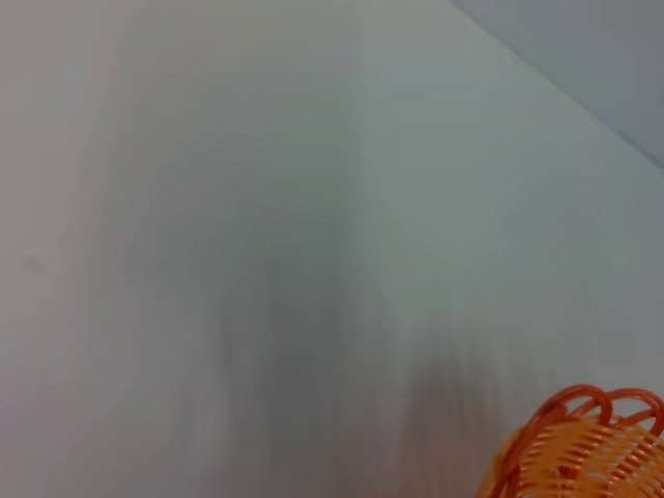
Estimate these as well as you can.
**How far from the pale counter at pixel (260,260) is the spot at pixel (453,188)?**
132 mm.

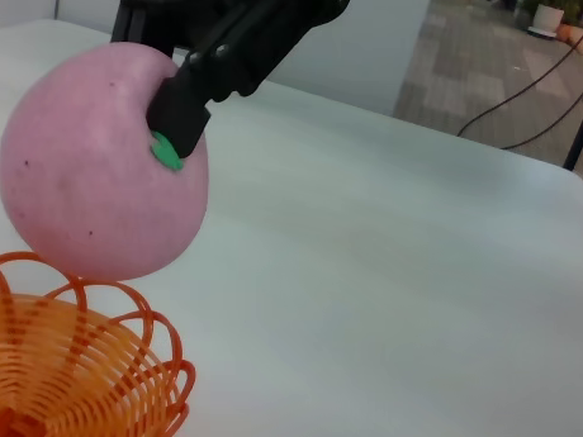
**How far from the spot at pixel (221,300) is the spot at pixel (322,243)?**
105 mm.

